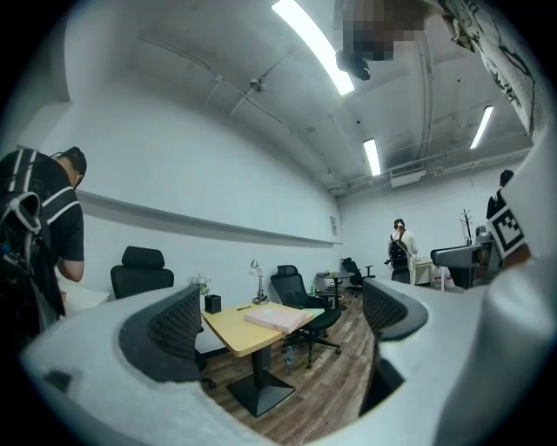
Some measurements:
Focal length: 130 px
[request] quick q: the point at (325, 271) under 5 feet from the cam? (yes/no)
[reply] no
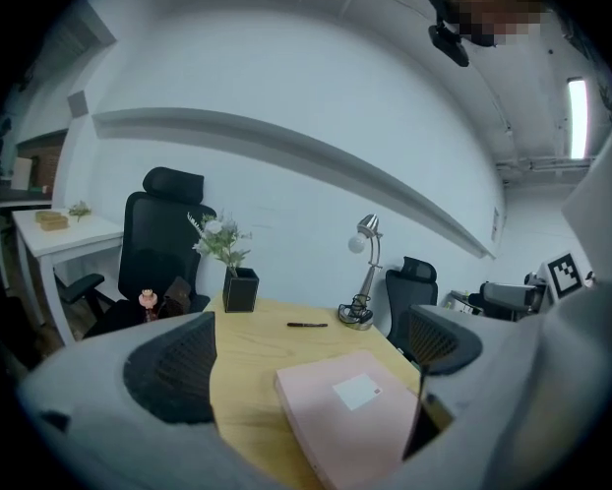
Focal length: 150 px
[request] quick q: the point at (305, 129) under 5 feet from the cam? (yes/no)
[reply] yes
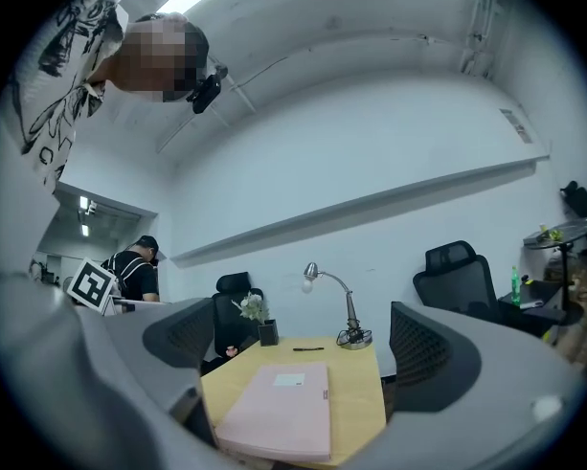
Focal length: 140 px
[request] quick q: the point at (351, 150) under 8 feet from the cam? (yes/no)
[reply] yes
